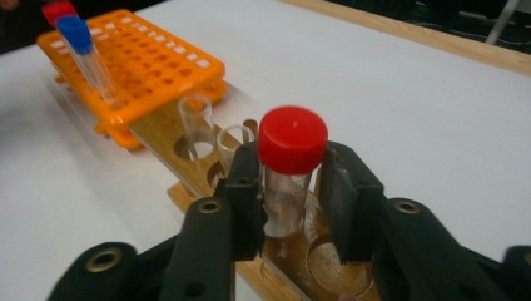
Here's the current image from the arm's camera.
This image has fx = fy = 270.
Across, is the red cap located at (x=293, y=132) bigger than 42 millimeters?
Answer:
no
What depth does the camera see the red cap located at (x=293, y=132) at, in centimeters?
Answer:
7.0 centimeters
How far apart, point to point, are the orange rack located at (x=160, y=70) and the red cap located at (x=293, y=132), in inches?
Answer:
9.6 inches
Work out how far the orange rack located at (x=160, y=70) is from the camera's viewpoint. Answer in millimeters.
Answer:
272 millimeters
